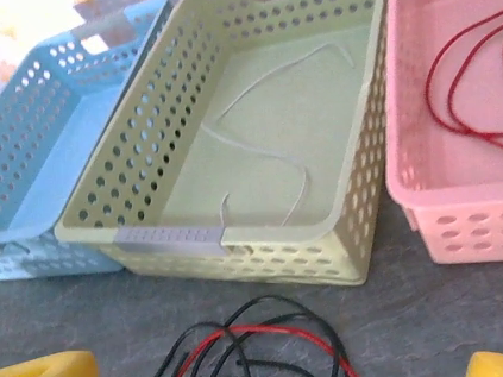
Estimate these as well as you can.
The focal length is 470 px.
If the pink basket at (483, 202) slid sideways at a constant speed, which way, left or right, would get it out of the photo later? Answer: Left
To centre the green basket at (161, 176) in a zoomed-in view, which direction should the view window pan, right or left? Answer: Left
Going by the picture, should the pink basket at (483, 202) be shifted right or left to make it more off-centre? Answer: Right
